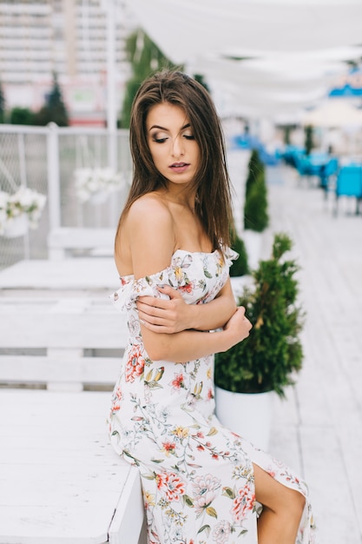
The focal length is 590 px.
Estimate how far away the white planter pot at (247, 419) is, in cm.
240.0
